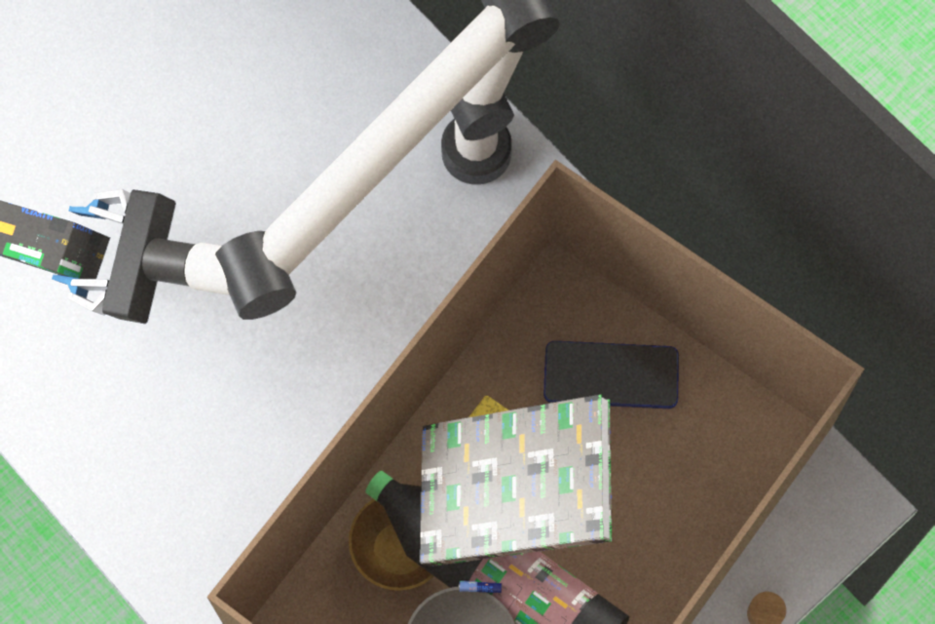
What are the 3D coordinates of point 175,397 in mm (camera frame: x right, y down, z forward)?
(-337, 98, 2436)

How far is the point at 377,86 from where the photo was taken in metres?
2.57

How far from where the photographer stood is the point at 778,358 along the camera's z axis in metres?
2.33

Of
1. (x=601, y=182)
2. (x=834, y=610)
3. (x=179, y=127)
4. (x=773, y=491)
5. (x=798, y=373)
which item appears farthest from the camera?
(x=834, y=610)

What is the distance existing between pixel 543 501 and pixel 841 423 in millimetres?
749

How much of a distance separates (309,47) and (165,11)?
186mm

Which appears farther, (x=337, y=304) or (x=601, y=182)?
(x=601, y=182)

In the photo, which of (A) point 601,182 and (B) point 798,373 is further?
(A) point 601,182

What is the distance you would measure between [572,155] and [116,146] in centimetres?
67.8

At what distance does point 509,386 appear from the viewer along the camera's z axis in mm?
2434

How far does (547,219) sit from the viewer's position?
7.919 feet

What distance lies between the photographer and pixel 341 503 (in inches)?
93.73

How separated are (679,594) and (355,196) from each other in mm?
584

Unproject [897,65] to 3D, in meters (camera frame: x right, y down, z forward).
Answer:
(0.726, -0.415, 3.562)

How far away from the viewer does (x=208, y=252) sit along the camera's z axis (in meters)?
2.19

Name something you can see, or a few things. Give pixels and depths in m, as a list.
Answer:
- book (516, 482): 2.177 m
- battery (480, 587): 2.207 m

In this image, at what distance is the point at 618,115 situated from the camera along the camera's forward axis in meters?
2.66

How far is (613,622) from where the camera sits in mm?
2200
